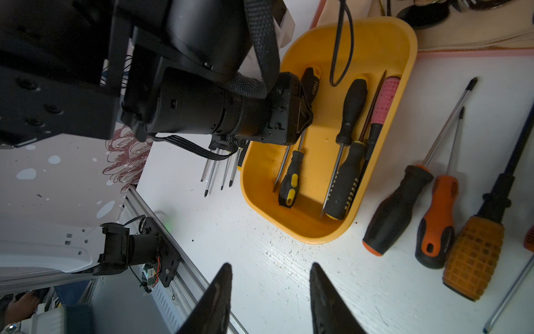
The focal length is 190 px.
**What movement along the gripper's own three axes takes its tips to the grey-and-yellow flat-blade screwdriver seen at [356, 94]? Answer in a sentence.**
The gripper-frame move from the fingertips to the grey-and-yellow flat-blade screwdriver seen at [356, 94] is 4.4 in right, 2.2 in up and 7.5 in forward.

